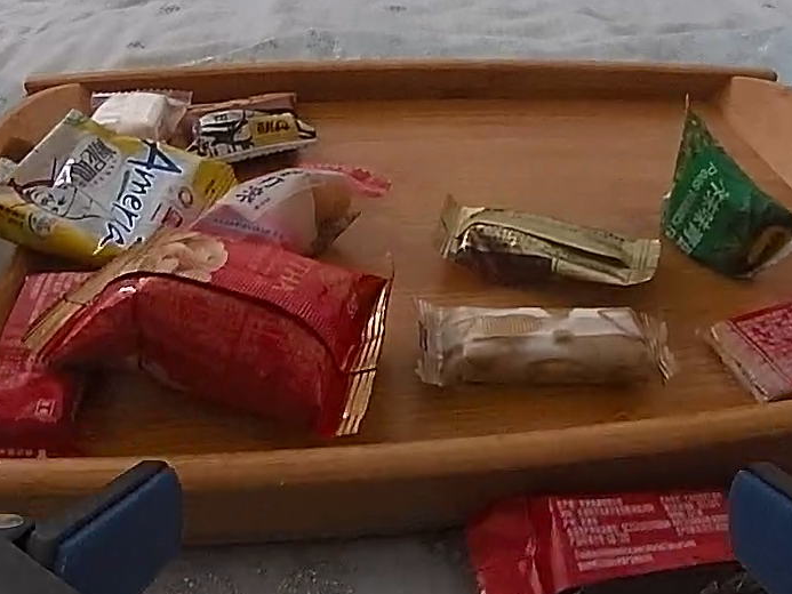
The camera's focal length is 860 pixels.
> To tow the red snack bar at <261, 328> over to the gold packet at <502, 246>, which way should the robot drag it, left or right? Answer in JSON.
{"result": "right"}
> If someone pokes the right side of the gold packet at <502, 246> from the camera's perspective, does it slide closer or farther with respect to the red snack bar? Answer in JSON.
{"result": "closer"}
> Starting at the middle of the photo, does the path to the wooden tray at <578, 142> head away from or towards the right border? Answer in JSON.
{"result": "towards"}
